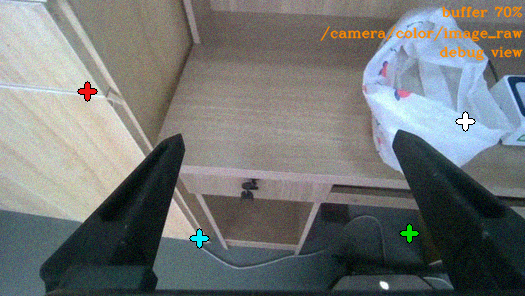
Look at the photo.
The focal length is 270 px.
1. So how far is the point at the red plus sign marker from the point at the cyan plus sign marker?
Approx. 70.7cm.
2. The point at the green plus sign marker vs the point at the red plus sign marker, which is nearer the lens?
The point at the red plus sign marker.
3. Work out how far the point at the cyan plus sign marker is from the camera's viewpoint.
Approx. 97.7cm.
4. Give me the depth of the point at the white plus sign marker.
Approx. 35.9cm.
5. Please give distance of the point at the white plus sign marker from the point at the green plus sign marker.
Approx. 88.0cm.
